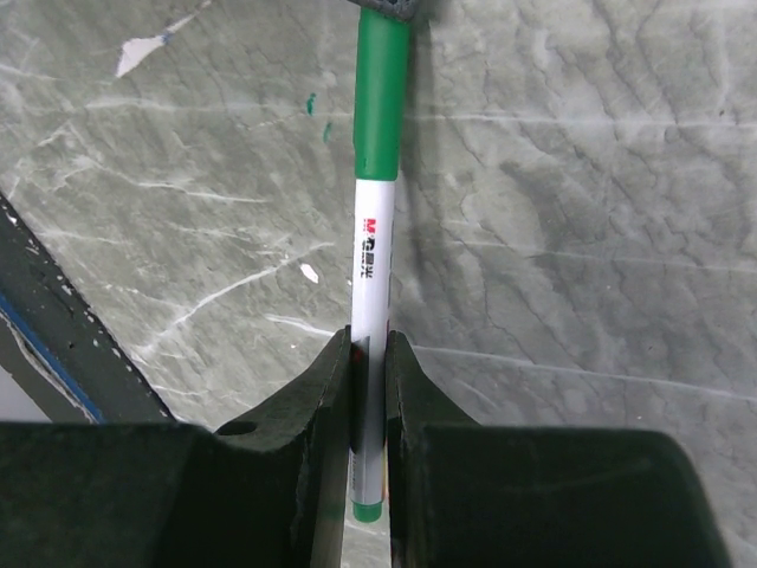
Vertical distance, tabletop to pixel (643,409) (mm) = 0
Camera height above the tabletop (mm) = 122
